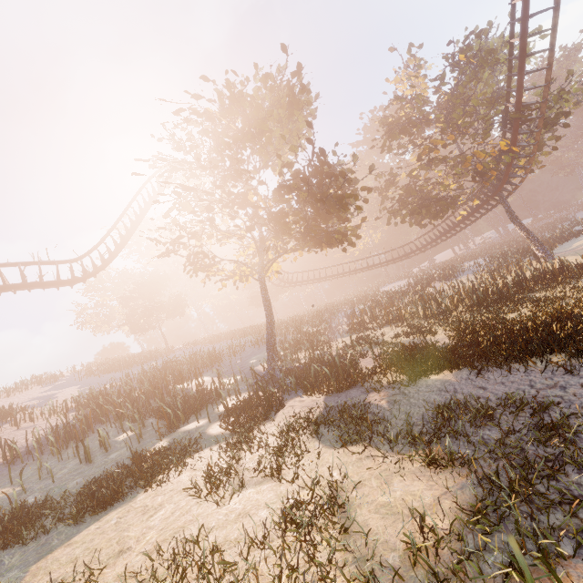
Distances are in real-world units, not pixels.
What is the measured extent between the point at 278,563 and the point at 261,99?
16.8 m

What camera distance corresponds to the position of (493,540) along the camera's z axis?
3.54 metres

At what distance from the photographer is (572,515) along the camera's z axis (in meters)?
3.40

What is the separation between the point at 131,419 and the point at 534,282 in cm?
2337

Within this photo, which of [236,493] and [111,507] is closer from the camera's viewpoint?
[236,493]

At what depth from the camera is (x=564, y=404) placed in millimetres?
5551

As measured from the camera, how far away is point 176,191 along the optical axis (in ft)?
38.5

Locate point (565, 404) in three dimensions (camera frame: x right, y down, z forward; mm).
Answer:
(5205, 2157, 5543)

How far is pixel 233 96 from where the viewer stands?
12930 millimetres

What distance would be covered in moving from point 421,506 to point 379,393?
4761 millimetres

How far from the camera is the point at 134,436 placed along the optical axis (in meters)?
12.0

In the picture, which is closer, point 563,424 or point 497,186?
point 563,424

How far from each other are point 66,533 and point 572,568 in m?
9.48

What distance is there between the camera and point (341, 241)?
15.5 m

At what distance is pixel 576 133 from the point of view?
208ft

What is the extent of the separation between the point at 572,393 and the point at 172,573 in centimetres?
805

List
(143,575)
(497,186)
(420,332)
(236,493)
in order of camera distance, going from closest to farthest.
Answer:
(143,575) → (236,493) → (420,332) → (497,186)

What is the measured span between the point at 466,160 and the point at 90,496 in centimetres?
2663

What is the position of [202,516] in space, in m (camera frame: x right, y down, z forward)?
(-1.81, 4.60, 5.95)

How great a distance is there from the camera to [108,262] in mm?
22344

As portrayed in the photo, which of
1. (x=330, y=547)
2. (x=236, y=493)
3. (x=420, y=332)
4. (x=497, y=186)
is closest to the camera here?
(x=330, y=547)

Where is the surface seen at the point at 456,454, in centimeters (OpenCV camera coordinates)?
(285, 281, 503)

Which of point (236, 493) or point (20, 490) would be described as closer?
point (236, 493)
